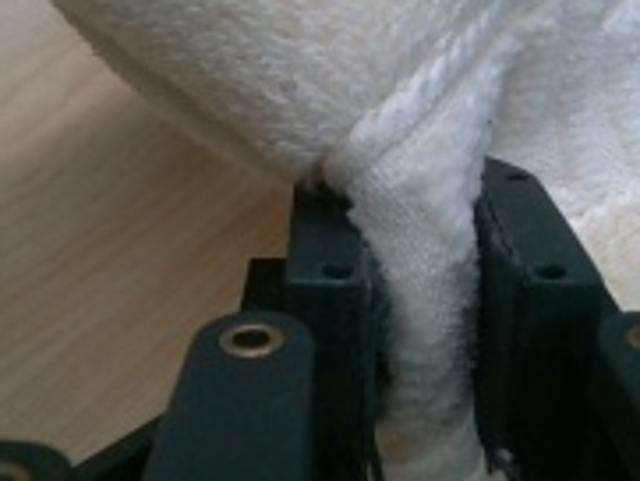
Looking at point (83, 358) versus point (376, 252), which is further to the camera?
point (83, 358)

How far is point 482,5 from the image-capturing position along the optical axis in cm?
9.0

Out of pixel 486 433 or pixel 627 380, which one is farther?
pixel 486 433

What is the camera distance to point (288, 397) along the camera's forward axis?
6.4 centimetres

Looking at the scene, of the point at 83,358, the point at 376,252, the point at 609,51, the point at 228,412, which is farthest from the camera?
the point at 83,358

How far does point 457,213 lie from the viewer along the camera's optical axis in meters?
0.088

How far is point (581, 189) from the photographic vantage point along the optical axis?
11.0cm

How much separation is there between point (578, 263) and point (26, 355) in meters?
0.150

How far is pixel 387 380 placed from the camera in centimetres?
9.0

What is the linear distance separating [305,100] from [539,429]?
42 millimetres

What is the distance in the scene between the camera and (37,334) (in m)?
0.193

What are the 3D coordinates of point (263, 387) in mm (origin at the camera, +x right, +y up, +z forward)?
(-5, -12, 66)

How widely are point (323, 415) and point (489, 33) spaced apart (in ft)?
0.159

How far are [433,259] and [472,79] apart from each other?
22 millimetres

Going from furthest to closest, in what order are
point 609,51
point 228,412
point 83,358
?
point 83,358, point 609,51, point 228,412

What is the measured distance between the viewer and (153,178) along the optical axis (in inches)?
8.92

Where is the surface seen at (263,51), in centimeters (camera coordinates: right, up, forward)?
(-0.6, 2.0, 7.9)

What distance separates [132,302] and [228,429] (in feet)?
0.486

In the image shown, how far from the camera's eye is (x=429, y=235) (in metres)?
0.087

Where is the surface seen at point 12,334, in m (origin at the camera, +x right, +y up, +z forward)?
(-0.075, -0.023, 0.191)

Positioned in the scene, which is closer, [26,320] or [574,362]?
[574,362]

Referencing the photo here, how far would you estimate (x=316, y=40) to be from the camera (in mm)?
80

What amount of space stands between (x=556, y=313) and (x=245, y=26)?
42 mm
